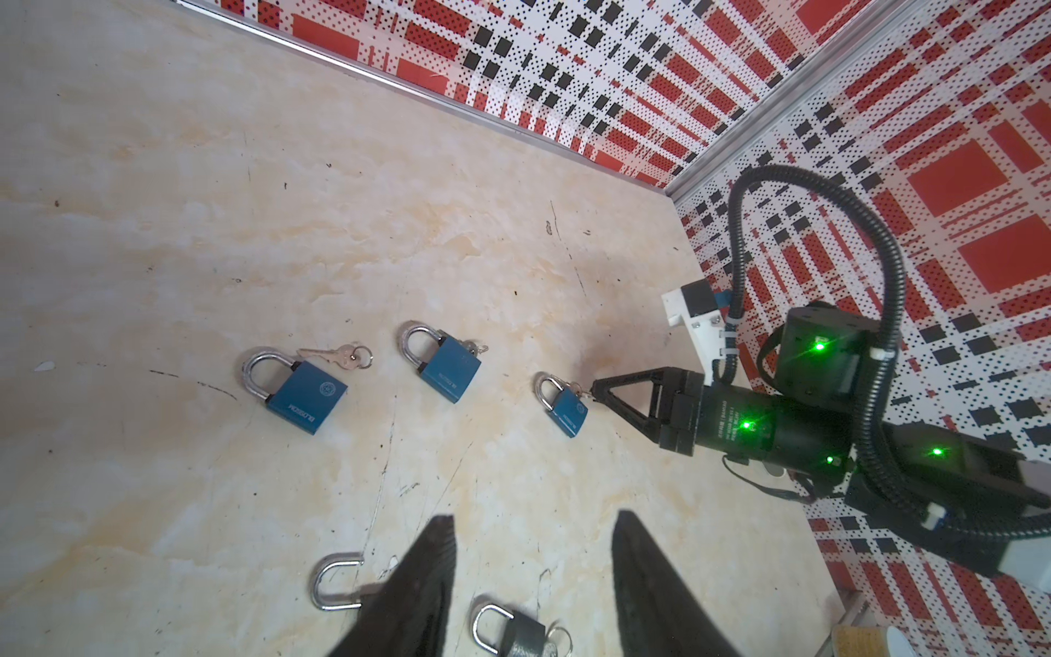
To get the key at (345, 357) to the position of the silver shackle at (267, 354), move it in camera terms 4 cm to the left, 0 cm up and 3 cm back.
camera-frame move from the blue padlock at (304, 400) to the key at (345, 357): 1 cm to the right, 2 cm up and 4 cm forward
